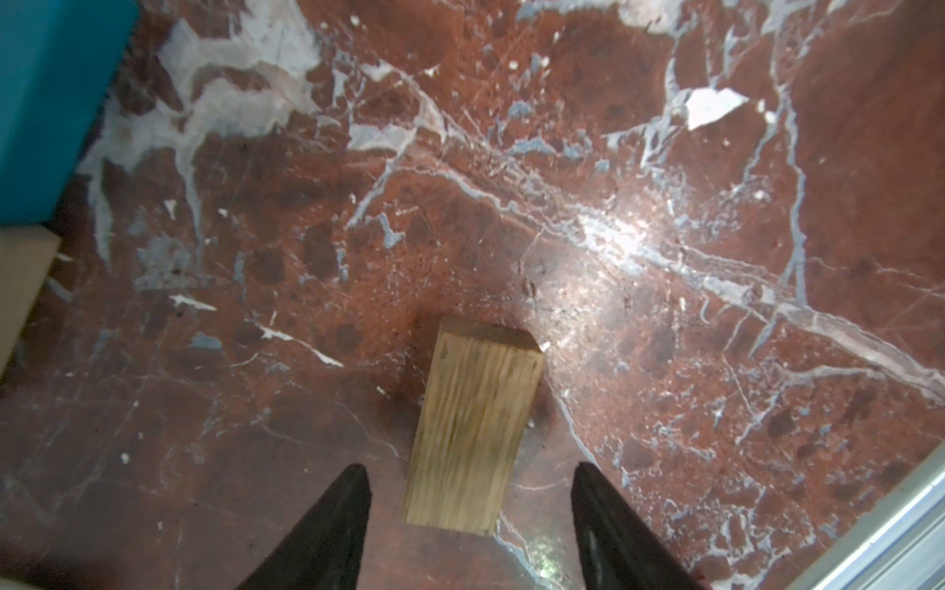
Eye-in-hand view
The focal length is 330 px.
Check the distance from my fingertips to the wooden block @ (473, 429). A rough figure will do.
14mm
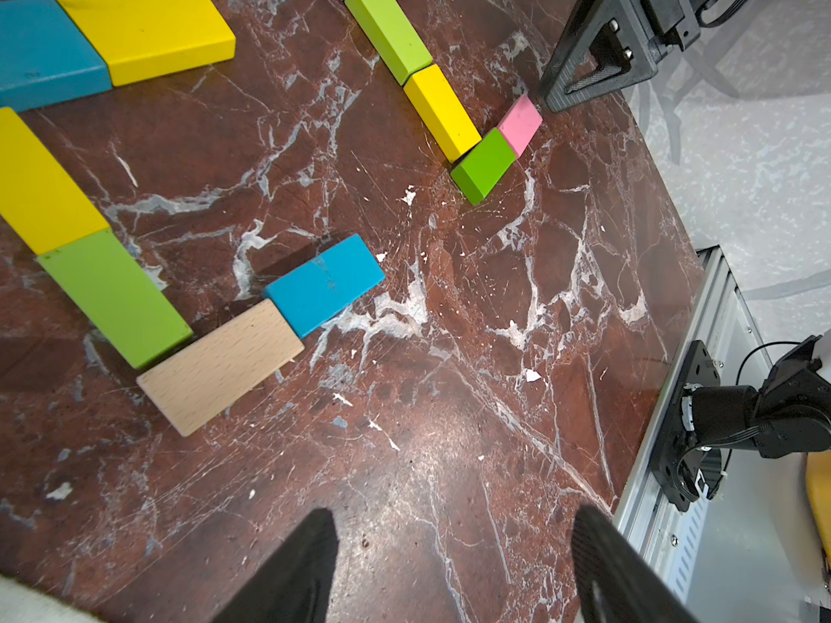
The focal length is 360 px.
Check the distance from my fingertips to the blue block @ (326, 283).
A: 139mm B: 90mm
A
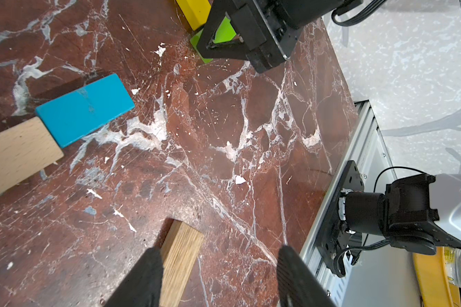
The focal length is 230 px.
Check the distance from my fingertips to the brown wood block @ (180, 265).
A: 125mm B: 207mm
A
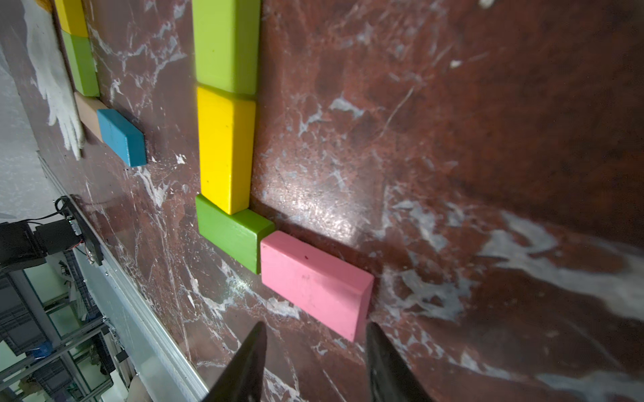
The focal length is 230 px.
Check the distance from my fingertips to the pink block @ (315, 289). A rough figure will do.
18mm
